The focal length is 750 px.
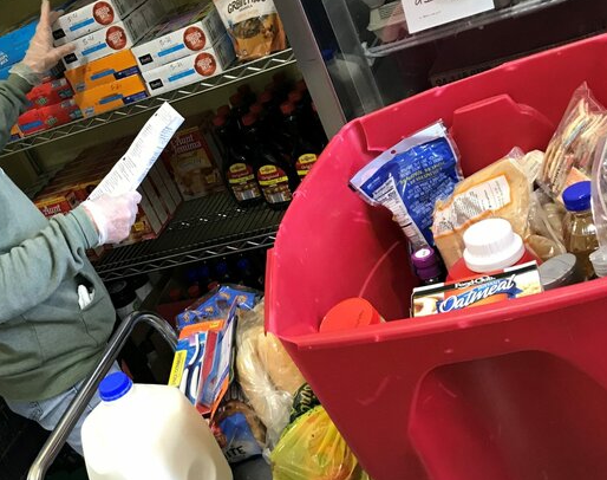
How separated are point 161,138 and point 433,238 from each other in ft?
2.26

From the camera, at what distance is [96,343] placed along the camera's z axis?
5.71 feet

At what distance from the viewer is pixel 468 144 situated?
4.00ft

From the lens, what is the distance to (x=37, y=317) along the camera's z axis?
164 cm

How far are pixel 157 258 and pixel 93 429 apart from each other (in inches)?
45.4

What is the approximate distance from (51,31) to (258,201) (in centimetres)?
75

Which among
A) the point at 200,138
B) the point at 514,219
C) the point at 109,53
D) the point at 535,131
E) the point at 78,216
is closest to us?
the point at 514,219

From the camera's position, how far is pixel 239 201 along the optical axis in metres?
2.28

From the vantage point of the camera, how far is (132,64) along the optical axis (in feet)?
6.47

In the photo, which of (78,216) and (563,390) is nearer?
(563,390)

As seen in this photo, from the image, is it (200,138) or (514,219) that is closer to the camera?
(514,219)

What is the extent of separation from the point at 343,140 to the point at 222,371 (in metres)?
0.44

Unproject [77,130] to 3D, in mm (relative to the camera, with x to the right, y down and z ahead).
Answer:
(-648, -313, 2125)

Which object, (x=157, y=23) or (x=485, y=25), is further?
(x=157, y=23)

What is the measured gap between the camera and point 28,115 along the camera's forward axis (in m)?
2.18

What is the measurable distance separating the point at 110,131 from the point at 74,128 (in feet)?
1.84

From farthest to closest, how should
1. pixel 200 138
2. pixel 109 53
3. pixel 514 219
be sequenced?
1. pixel 200 138
2. pixel 109 53
3. pixel 514 219

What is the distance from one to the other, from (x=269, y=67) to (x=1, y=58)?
80 centimetres

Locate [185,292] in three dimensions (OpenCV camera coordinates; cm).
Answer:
(-40, 18, 253)

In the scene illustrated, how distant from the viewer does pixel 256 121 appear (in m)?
2.07

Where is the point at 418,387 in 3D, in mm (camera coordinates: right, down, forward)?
(120, 155, 803)

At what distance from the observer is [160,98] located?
199cm

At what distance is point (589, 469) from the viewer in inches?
34.4
